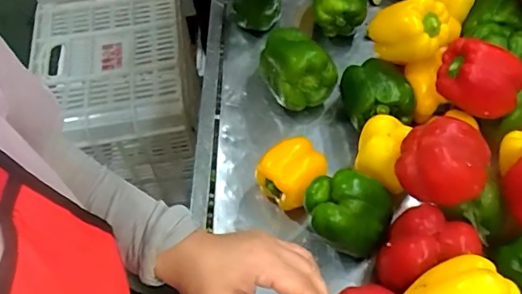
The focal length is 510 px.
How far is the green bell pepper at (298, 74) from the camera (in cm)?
69.3
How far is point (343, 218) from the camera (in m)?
0.515
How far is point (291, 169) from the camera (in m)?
0.572
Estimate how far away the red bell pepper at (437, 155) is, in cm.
53.0
